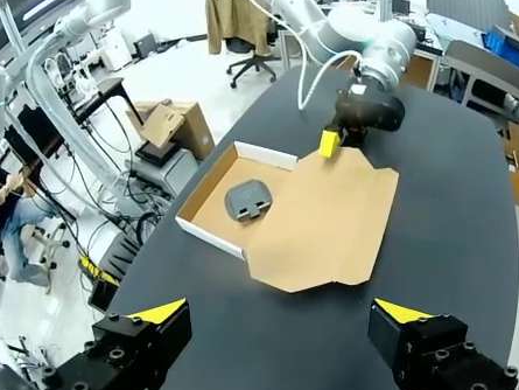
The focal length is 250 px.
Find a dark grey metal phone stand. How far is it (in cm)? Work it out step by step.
Position in the image: (247, 200)
Edge pixels: (226, 209), (269, 191)
Size in the image = √((269 - 226)² + (209 - 191)²) = 47 px
True size ≈ 8.2 cm
Distance from the camera = focal length · true size / size in the image = 250 · 8.2 / 47 = 43.6 cm
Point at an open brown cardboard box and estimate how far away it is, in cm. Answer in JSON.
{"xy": [321, 221], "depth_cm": 34.0}
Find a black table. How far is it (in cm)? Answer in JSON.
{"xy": [455, 197], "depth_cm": 39.6}
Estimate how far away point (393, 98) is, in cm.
34.4
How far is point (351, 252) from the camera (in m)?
0.298
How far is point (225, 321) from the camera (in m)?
0.333
